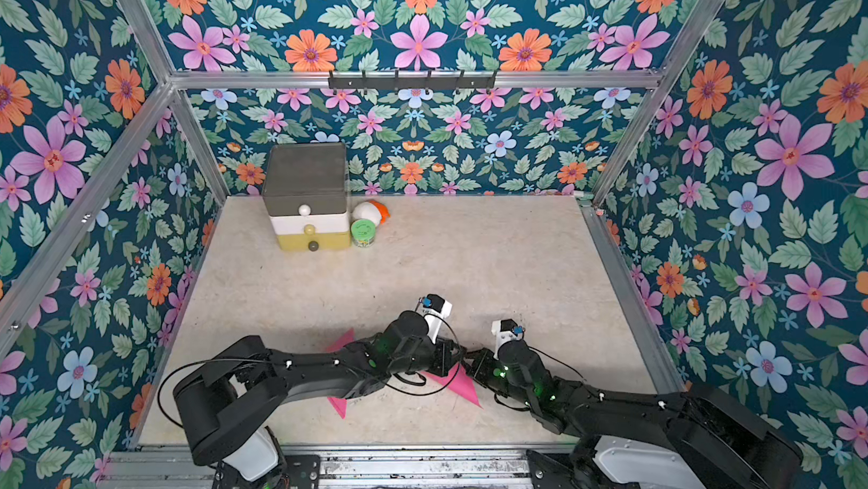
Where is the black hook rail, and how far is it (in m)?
(364, 83), 0.925 m
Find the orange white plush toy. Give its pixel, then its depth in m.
(368, 209), 1.121 m
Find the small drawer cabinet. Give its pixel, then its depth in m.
(306, 201), 0.932 m
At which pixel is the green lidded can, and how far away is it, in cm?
(363, 232), 107.0 cm
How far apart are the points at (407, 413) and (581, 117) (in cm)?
87.3
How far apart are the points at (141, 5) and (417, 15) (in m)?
0.58
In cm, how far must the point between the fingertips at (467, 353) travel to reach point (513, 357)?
14.1
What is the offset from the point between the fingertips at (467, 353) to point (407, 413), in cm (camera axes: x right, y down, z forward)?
-12.3, 13.4, 2.1
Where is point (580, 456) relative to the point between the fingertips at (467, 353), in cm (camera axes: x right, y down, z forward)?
15.8, 12.6, -15.0
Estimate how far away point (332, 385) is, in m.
0.56
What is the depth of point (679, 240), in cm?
93.7
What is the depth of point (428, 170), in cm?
118.8
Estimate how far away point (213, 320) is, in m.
0.97
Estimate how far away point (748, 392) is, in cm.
75.6
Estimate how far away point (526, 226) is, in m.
1.16
